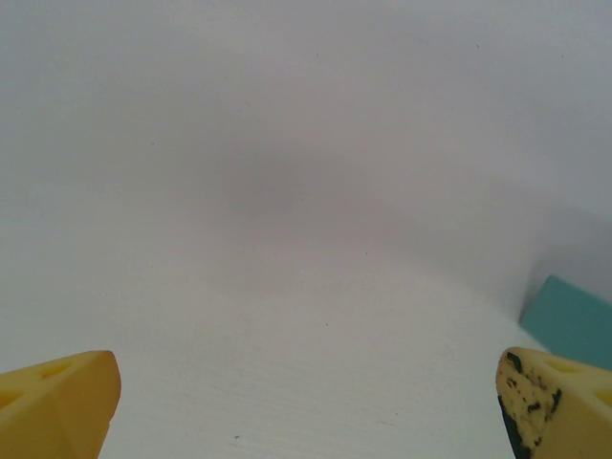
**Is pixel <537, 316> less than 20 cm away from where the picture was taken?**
no

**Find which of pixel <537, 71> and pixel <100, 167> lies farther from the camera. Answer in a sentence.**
Pixel <537, 71> is the farther one.

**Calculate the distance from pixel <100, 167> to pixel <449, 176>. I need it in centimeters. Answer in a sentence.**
I get 23.0 cm.

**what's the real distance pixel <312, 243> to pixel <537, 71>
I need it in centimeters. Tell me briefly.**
About 23.8 cm apart.

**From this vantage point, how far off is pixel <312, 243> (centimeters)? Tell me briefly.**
23.7 cm, roughly.

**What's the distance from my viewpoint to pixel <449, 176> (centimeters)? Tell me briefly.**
Estimated at 26.5 cm.

